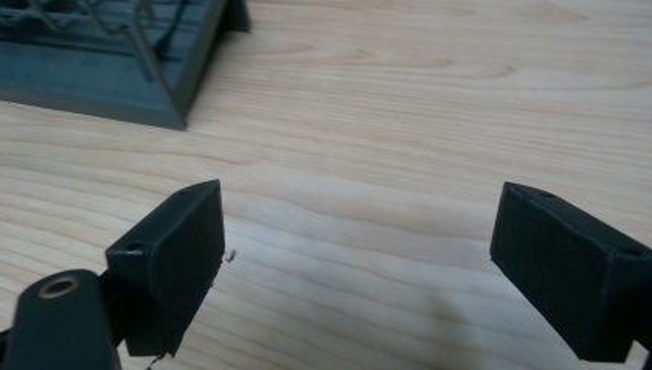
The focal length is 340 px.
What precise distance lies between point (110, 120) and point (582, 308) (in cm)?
20.9

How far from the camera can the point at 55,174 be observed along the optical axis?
15.9cm

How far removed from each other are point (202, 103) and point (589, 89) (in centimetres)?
20.3

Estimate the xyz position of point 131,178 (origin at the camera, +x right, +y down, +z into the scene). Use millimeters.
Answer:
(-90, -3, 155)

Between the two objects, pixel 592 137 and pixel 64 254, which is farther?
pixel 592 137

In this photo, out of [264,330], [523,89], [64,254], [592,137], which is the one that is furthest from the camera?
[523,89]

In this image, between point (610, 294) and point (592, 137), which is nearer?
point (610, 294)

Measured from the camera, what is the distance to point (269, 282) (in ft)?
0.41

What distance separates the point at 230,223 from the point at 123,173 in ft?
0.21

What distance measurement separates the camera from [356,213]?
5.44 inches

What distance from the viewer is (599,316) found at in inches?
2.47

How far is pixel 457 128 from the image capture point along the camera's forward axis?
0.532ft

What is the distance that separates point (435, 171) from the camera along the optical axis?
0.15m

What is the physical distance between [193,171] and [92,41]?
10.1cm

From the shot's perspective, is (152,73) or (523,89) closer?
(152,73)

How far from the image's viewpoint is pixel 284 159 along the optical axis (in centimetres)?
15.7

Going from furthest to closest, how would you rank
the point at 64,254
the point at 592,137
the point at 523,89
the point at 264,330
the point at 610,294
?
1. the point at 523,89
2. the point at 592,137
3. the point at 64,254
4. the point at 264,330
5. the point at 610,294

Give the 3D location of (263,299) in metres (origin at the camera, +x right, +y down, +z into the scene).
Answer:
(-0.022, 0.041, 0.120)

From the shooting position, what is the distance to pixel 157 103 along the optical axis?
0.16 m

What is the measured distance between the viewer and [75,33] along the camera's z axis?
0.18 m

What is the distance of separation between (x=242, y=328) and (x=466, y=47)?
0.628ft

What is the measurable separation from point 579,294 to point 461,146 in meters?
0.10

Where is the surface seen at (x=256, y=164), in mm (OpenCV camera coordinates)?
(-32, -10, 156)
